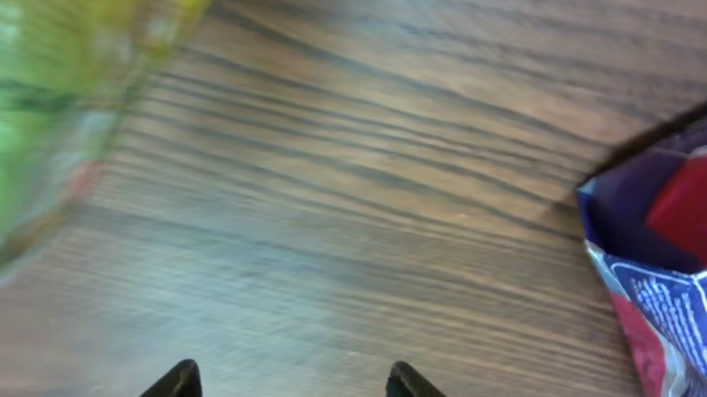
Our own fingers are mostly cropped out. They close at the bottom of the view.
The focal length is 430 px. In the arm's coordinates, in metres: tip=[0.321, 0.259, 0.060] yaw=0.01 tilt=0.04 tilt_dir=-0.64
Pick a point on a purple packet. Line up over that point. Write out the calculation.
Purple packet: pixel (662, 261)
Where the gripper would land: (286, 244)
Error right in the picture ≈ 0.097 m
Error up in the picture ≈ 0.017 m (as if seen from straight overhead; perspective puts the point's pixel below the landing spot)
Picture right, in the arm's axes = (cos(yaw), sin(yaw)) = (cos(0.01), sin(0.01)) = (1.000, 0.010)
Picture up, in the arm's axes = (-sin(yaw), cos(yaw)) = (-0.010, 1.000)
Move = error right × picture right + error up × picture up = 0.097 × (1.000, 0.010) + 0.017 × (-0.010, 1.000) = (0.097, 0.018) m
Goal = tip + move = (0.321, 0.259) + (0.097, 0.018) = (0.418, 0.277) m
Length of the move = √(0.097² + 0.018²) = 0.099 m
Lined up to begin with (within 0.02 m)? 0.099 ≥ 0.02, so no
